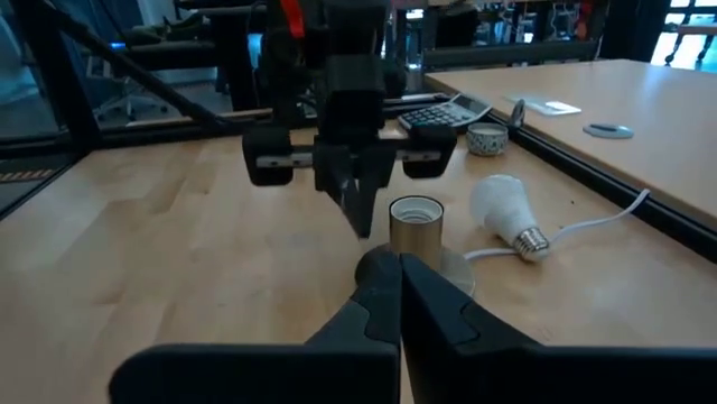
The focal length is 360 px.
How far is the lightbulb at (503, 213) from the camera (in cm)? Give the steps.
Physical size ≈ 8.4 cm
Edge pixels: (487, 177), (522, 256)
Apparent size = √((522 - 487)² + (256 - 177)²) = 86 px
Depth = focal length · physical size / apparent size = 360 · 8.4 / 86 = 35.2 cm
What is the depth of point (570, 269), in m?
0.317
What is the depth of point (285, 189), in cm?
49.0
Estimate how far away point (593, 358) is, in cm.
3.4
